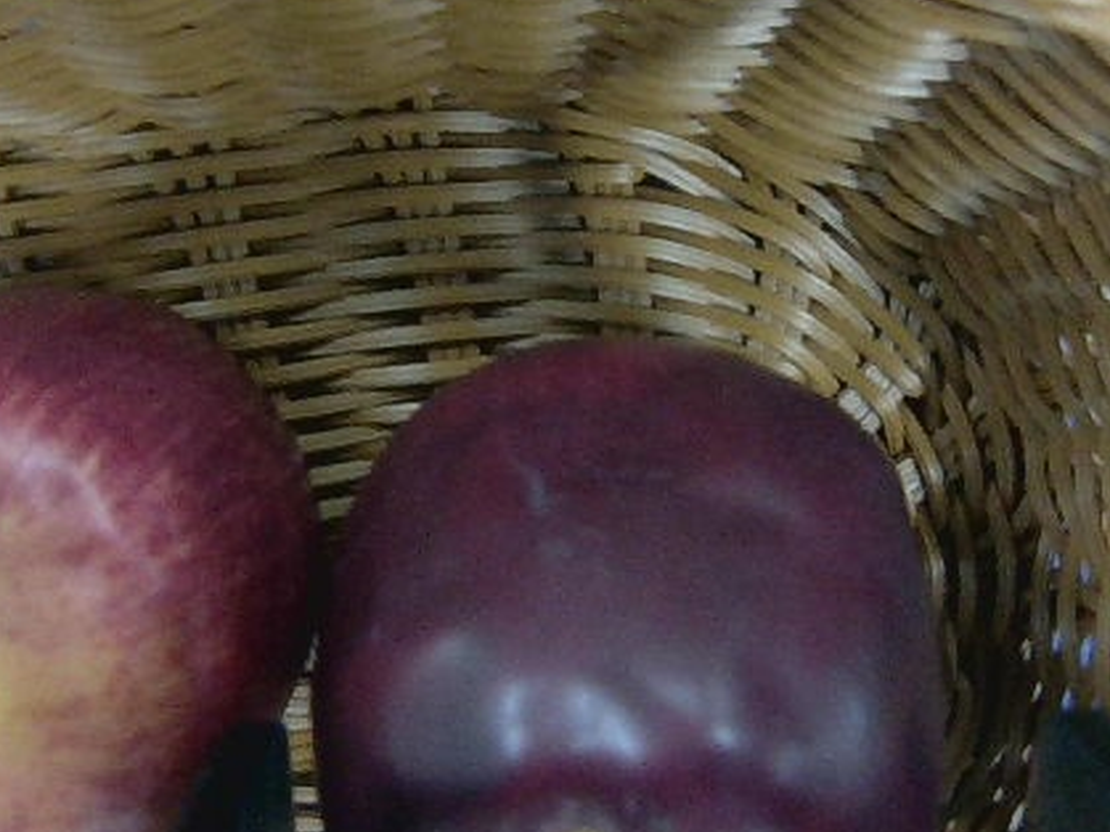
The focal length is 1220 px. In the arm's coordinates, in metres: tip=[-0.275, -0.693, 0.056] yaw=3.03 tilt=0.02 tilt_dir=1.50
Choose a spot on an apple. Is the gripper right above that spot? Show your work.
Apple: pixel (17, 525)
Where the gripper would land: (643, 637)
Error right in the picture ≈ -0.068 m
Error up in the picture ≈ 0.041 m
Picture right, in the arm's axes = (cos(yaw), sin(yaw)) = (cos(3.03), sin(3.03)) = (-0.994, 0.111)
Picture up, in the arm's axes = (-sin(yaw), cos(yaw)) = (-0.111, -0.994)
Move = error right × picture right + error up × picture up = -0.068 × (-0.994, 0.111) + 0.041 × (-0.111, -0.994) = (0.063, -0.048) m
New position = tip + move = (-0.275, -0.693) + (0.063, -0.048) = (-0.212, -0.741) m
Distance to move = √(0.063² + (-0.048)²) = 0.079 m
Lined up (within 0.02 m)? 0.079 ≥ 0.02, so no
